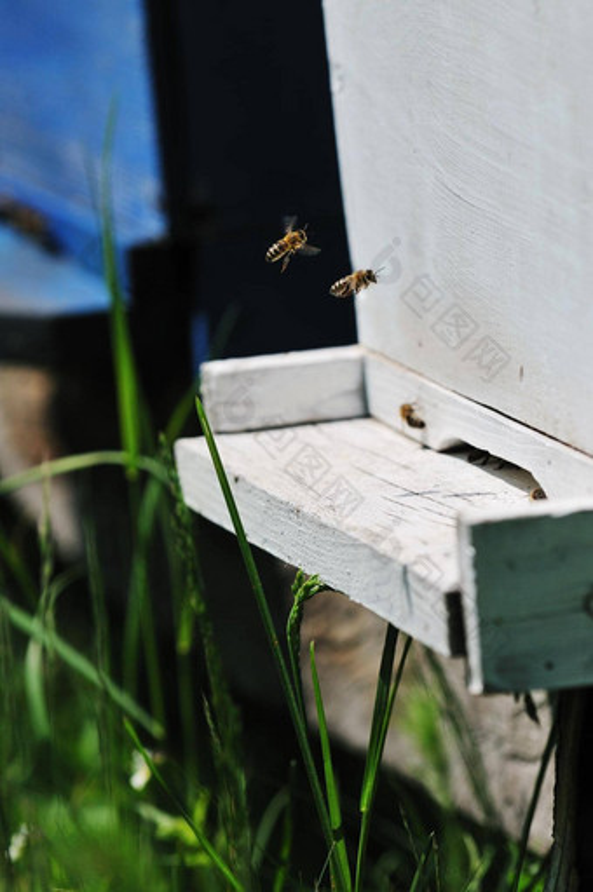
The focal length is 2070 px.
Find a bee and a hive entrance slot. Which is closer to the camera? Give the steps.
Bee: pixel (290, 244), depth ≈ 73.5 cm
Hive entrance slot: pixel (499, 469), depth ≈ 65.5 cm
Depths: 65.5 < 73.5
Answer: hive entrance slot
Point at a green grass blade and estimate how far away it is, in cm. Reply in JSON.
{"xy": [119, 316], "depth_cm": 75.6}
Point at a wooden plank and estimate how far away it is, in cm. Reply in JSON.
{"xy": [354, 513], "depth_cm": 60.8}
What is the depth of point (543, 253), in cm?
59.4
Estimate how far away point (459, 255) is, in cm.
64.7
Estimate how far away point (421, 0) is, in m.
0.64
